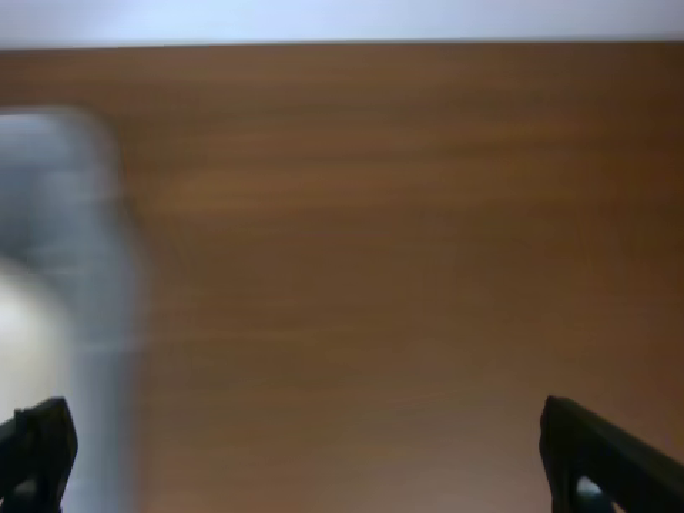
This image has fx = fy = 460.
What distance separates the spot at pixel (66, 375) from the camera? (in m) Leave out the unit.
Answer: 0.27
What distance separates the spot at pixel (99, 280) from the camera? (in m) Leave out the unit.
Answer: 0.30
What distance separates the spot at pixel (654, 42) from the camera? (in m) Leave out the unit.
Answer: 0.41
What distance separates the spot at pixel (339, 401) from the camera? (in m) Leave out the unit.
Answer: 0.30
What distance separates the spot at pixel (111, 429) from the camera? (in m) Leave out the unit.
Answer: 0.28
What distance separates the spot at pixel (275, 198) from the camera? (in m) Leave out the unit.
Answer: 0.34
